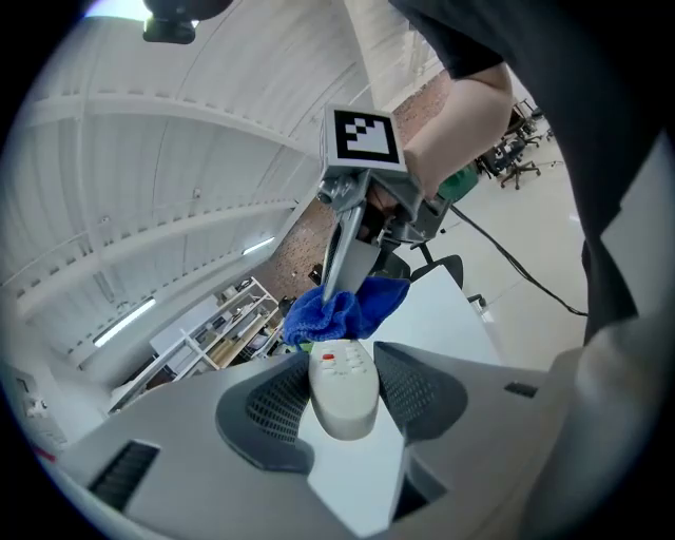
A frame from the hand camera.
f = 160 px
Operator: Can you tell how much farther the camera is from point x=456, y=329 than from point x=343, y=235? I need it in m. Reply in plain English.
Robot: The difference in camera distance, point x=456, y=329 minus point x=343, y=235, is 0.191 meters.
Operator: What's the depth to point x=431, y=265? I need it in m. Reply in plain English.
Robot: In camera coordinates, point x=431, y=265 has a depth of 1.126 meters.
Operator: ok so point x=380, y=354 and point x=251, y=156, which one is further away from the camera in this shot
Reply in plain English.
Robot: Between point x=380, y=354 and point x=251, y=156, the object deeper in the scene is point x=251, y=156.
